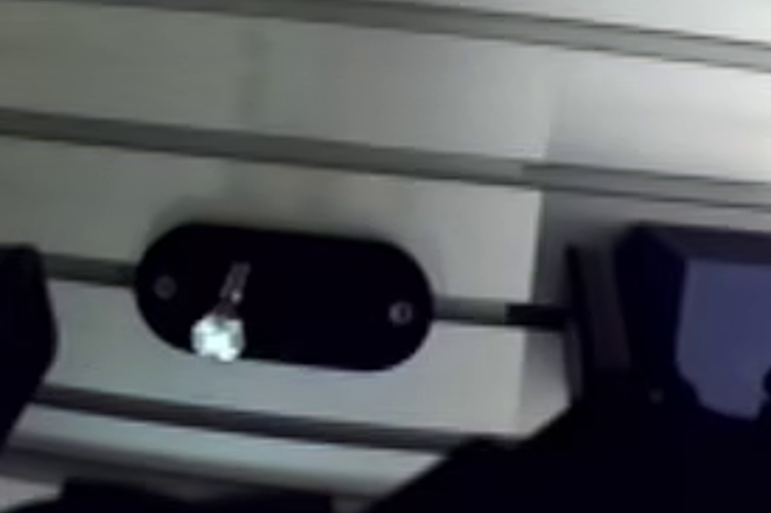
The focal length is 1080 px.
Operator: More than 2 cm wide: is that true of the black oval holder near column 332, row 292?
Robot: yes
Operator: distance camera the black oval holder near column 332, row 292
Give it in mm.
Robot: It's about 361 mm away.
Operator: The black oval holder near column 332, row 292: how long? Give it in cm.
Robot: Probably 10.4 cm.
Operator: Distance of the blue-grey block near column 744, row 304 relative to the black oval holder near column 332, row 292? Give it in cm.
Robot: Straight line: 13.8 cm.
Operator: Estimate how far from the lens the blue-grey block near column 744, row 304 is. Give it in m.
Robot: Around 0.311 m.
